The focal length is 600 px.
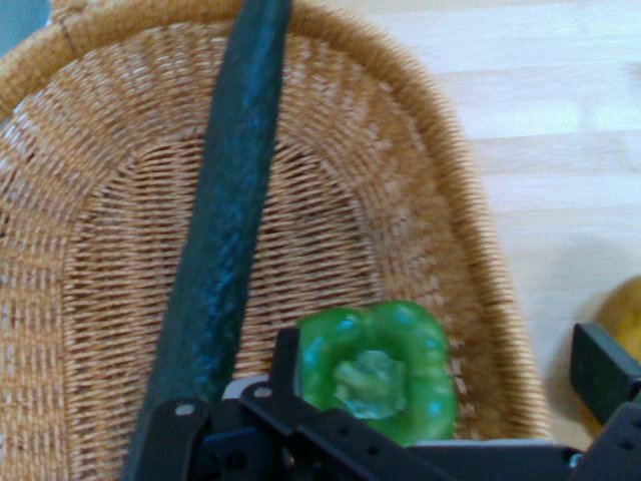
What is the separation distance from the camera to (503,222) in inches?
13.82

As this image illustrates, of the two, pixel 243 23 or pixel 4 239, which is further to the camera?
pixel 4 239

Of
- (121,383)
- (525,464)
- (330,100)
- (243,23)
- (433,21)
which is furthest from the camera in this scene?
(433,21)

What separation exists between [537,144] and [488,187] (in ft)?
0.139

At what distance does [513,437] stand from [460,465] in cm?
16.7

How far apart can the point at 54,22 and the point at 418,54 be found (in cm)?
21.4

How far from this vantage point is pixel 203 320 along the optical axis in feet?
0.915

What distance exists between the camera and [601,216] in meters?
0.351

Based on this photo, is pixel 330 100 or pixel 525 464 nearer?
pixel 525 464

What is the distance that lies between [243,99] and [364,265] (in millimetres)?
113

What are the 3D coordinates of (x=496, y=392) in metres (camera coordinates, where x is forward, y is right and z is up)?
(0.266, 0.077, -0.067)

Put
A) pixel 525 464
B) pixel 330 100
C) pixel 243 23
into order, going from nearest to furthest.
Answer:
pixel 525 464 → pixel 243 23 → pixel 330 100

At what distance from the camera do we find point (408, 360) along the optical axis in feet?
0.810

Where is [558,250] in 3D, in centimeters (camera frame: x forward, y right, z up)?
(34.5, 13.4, -0.6)

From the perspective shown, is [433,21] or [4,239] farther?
[433,21]

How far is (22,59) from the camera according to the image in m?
0.310

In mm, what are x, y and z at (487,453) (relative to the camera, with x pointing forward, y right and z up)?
(108, 29, -38)

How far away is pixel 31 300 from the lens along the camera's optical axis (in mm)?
330

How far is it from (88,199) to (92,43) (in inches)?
3.42

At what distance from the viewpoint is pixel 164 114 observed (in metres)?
0.364

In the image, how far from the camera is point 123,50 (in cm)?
33.6

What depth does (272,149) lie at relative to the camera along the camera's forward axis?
0.304 meters

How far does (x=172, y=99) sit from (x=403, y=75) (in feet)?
0.465
